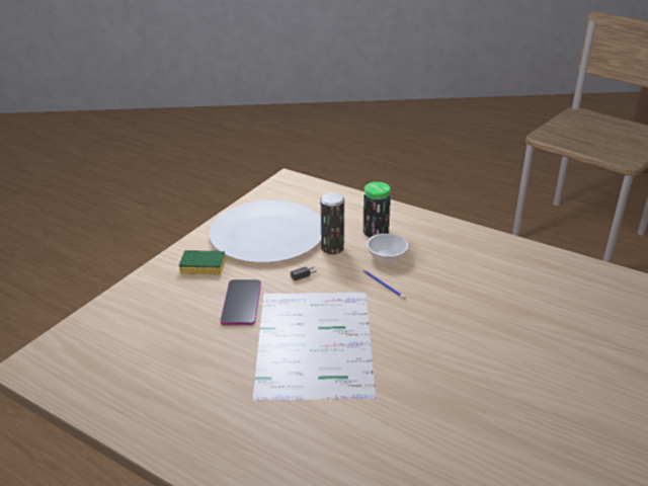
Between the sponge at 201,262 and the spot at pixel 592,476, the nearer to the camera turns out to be the spot at pixel 592,476.
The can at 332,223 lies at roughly 1.49 m from the camera.
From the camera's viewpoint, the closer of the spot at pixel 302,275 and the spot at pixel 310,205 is the spot at pixel 302,275.
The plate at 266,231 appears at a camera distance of 1.62 m.
